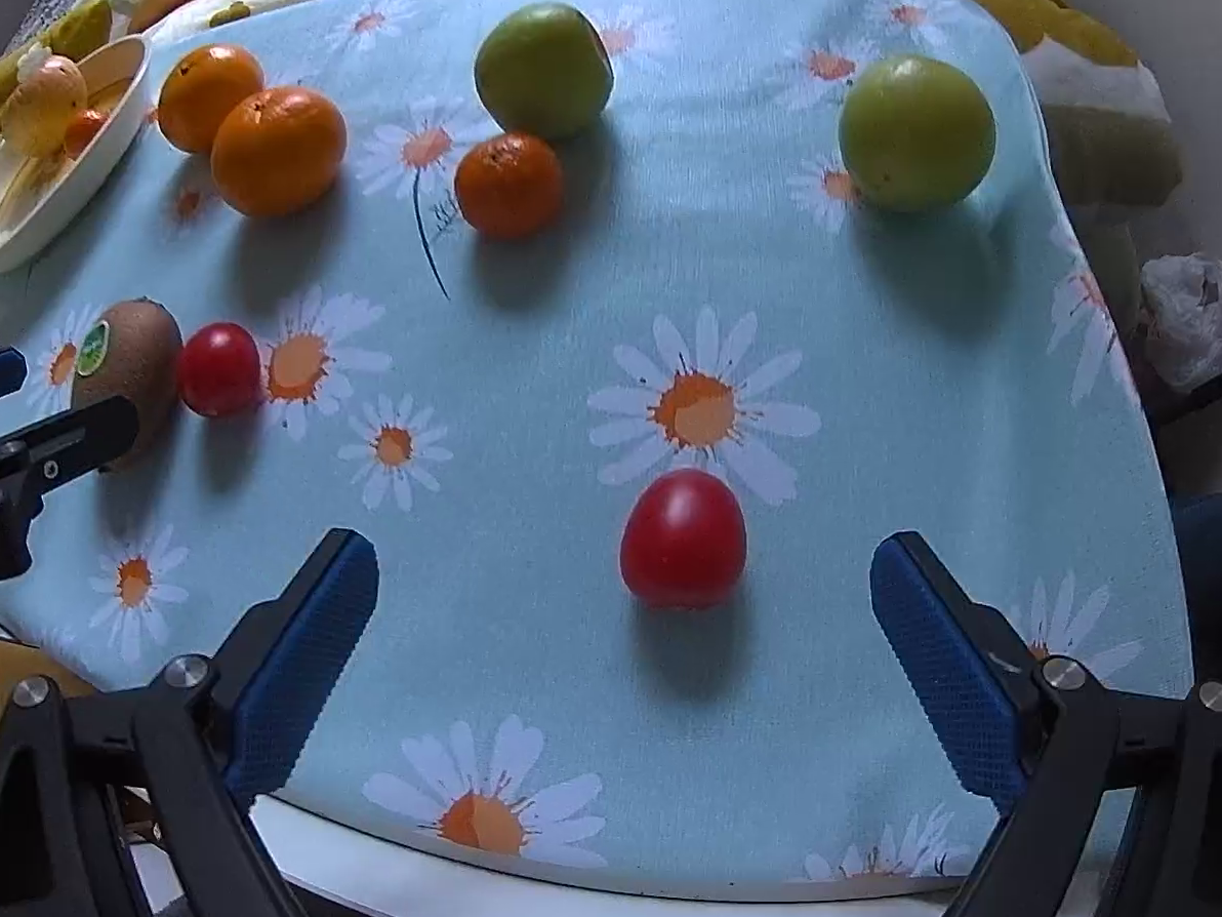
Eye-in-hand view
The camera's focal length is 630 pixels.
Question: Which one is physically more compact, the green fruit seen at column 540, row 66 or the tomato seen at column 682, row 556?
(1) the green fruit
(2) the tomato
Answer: 2

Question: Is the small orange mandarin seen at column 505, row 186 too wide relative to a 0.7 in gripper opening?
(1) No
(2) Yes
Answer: 2

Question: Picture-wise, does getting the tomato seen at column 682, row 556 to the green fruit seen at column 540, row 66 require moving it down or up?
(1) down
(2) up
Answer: 2

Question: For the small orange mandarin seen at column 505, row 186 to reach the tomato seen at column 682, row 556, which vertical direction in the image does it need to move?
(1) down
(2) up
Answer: 1

